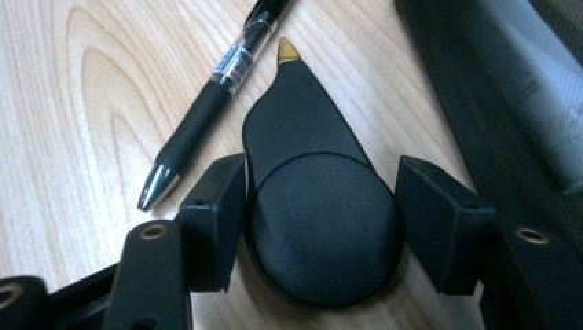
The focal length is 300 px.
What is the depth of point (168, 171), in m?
0.105
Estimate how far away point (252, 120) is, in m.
0.101
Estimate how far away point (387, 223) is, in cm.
8.5
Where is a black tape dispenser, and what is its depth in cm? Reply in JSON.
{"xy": [325, 227], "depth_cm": 8.4}
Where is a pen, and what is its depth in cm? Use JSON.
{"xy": [266, 17], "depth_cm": 13.4}
